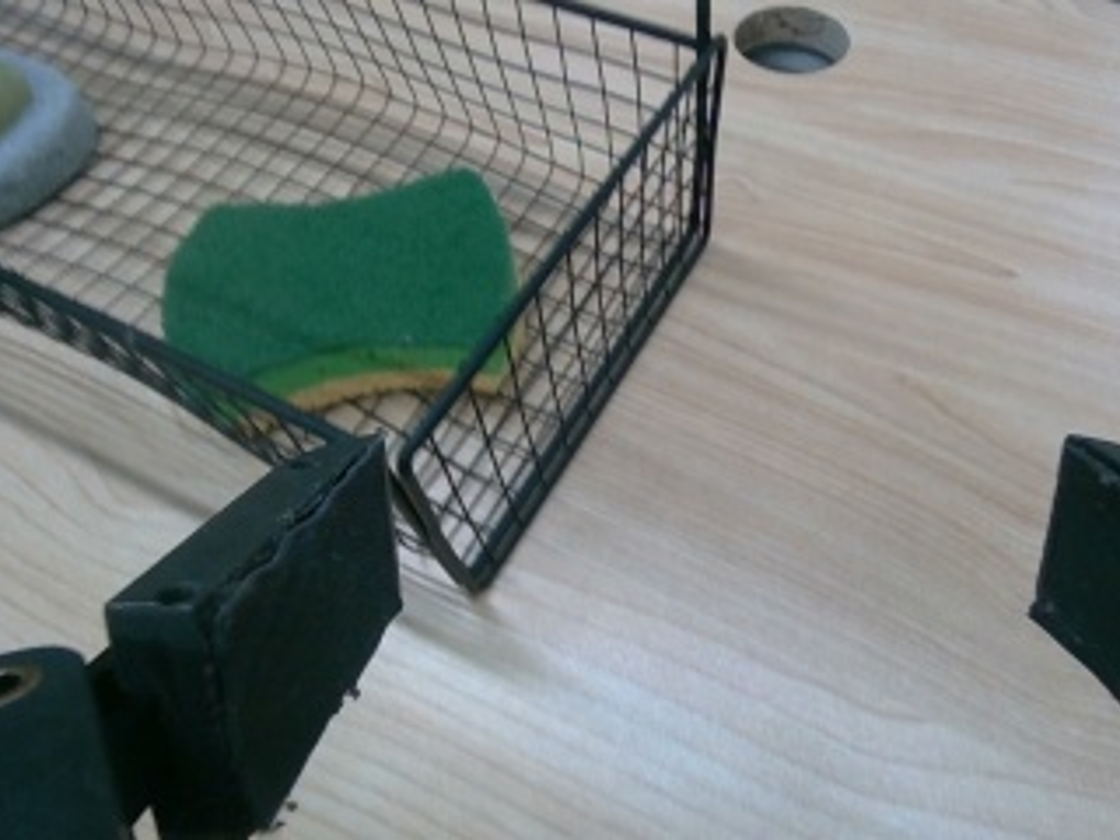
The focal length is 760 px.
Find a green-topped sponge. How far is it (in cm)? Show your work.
Position in the image: (337, 299)
Opposite edges: (167, 323), (513, 270)
Apparent span = √((513 − 167)² + (323 − 270)²) = 350 px
Real span ≈ 9.8 cm
Depth = focal length × real span / apparent span = 760 × 9.8 / 350 = 21.3 cm
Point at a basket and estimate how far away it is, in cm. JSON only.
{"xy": [292, 99], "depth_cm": 30.5}
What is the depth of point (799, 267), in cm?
25.9
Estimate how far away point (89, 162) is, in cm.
29.3
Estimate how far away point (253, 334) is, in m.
0.21
